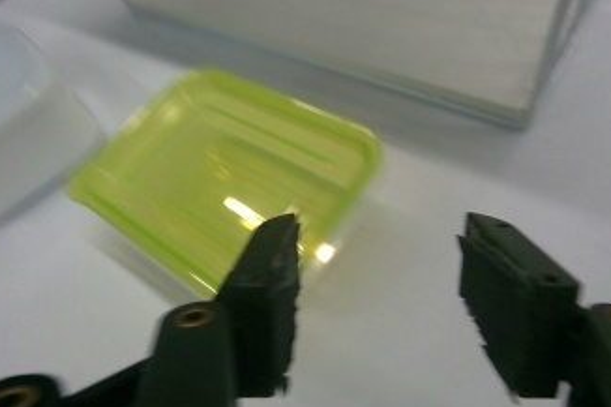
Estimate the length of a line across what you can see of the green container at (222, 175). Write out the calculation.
Physical size ≈ 10.8 cm
Edge pixels: (167, 265), (291, 100)
Size in pixels = √((291 − 167)² + (265 − 100)²) = 206 px
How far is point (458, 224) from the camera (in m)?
0.223
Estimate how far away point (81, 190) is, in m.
0.217
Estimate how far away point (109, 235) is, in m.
0.264
